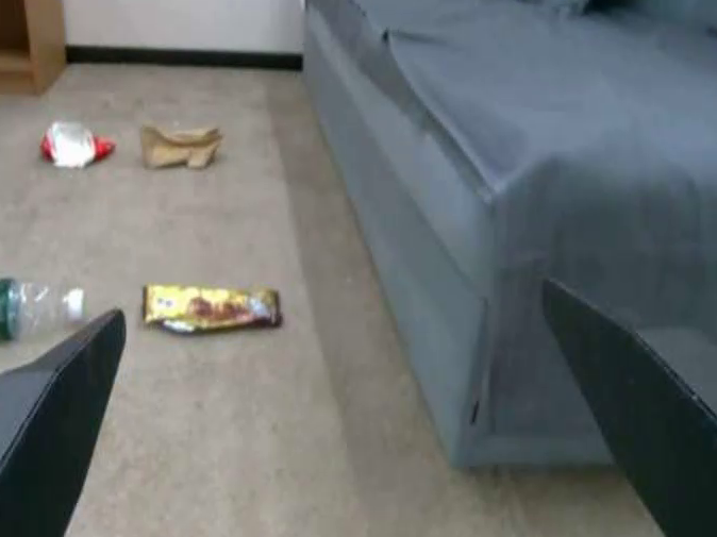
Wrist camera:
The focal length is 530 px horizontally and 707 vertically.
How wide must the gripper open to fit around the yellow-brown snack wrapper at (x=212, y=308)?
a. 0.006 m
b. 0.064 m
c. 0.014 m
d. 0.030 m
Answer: b.
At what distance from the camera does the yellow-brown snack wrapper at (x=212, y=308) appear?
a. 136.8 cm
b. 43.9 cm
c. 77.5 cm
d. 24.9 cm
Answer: c.
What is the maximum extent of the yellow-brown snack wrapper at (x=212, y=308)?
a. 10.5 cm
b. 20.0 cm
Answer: b.
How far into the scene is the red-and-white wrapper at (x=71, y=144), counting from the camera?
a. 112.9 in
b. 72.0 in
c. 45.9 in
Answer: c.
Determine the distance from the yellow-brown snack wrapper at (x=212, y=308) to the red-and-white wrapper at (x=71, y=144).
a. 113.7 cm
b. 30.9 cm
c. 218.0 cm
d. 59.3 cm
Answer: d.
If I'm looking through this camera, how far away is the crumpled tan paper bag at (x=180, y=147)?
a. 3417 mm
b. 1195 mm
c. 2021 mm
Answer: b.
